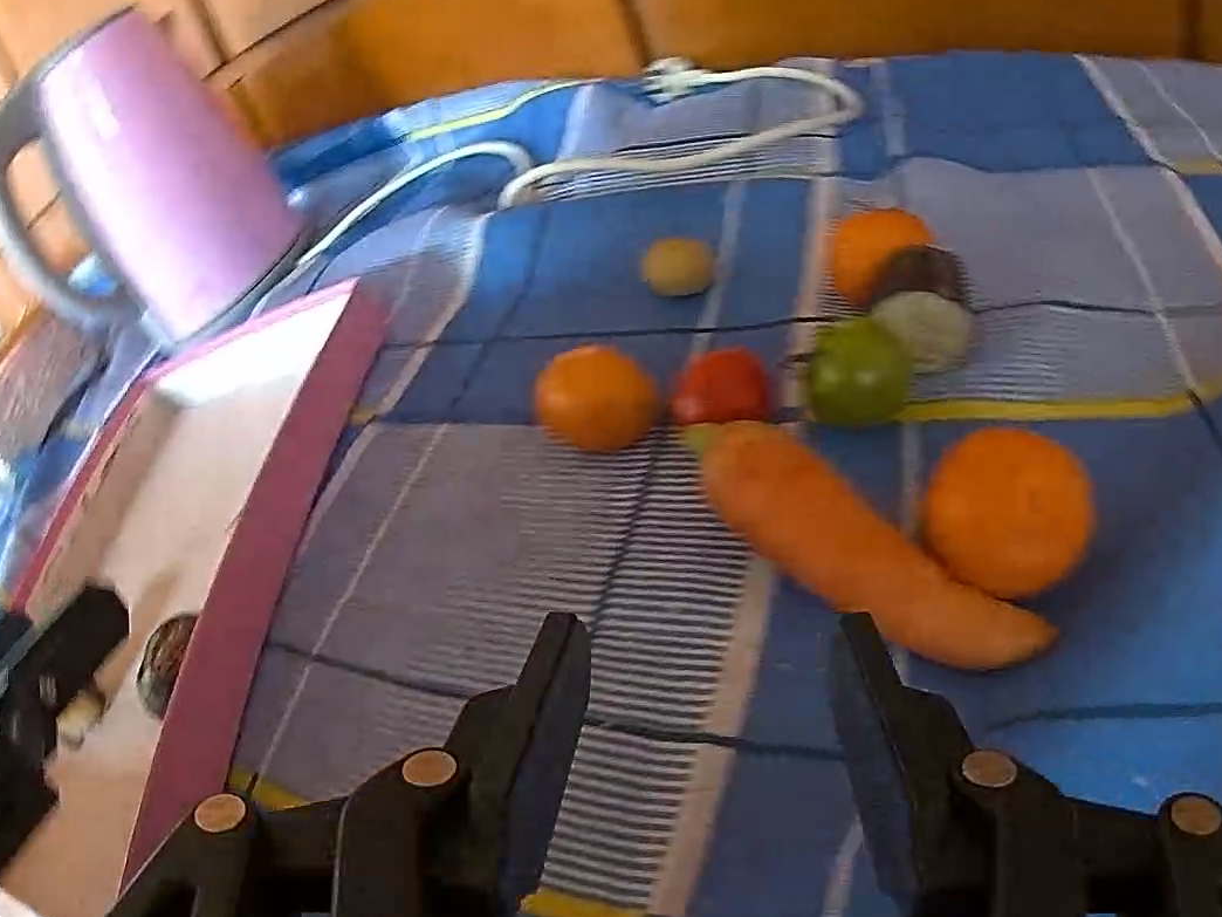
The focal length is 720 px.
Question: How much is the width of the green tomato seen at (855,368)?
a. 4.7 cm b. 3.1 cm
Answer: b

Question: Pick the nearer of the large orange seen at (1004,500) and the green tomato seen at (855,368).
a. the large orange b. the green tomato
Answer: a

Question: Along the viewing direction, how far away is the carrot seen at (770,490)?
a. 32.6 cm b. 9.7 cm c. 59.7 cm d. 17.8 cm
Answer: d

